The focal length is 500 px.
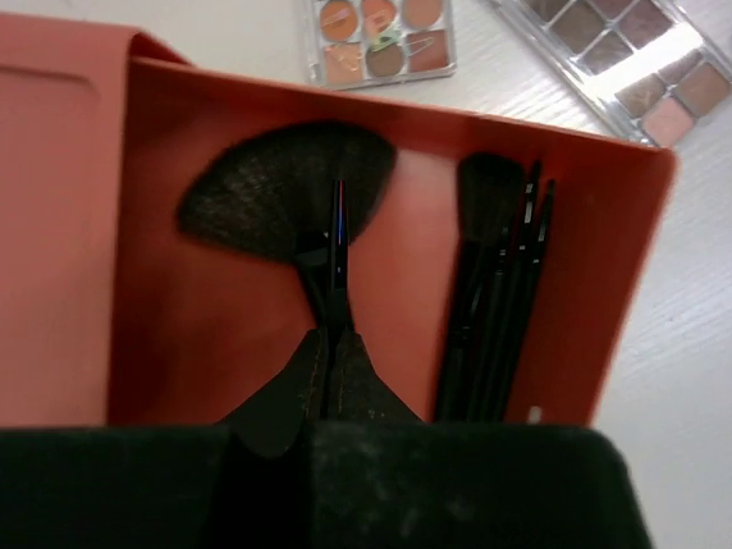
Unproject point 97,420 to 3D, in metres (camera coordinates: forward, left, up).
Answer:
(0.131, 0.071, -0.039)

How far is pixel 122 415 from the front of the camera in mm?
189

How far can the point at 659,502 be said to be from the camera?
0.902ft

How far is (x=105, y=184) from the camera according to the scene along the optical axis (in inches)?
4.80

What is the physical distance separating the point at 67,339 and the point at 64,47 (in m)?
0.07

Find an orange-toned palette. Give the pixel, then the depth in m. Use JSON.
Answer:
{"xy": [381, 22], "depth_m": 0.243}

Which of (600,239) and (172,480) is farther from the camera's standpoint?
(600,239)

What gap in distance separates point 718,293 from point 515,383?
5.63 inches

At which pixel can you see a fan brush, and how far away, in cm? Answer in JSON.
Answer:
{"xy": [286, 188], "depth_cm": 17.4}

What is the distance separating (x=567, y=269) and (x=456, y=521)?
14.9 centimetres

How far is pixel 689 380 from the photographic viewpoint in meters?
0.26

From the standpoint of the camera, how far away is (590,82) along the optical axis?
0.793 feet

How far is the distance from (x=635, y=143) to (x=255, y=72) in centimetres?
19.0

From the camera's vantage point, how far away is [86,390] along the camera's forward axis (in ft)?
0.43

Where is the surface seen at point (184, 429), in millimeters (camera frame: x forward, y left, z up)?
(34, 13, -11)

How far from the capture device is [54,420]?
134 millimetres

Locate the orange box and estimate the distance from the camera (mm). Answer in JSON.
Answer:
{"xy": [62, 227], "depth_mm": 126}

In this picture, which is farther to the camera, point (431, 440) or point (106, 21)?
point (106, 21)

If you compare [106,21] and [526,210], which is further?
[106,21]

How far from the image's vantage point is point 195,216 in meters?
0.18
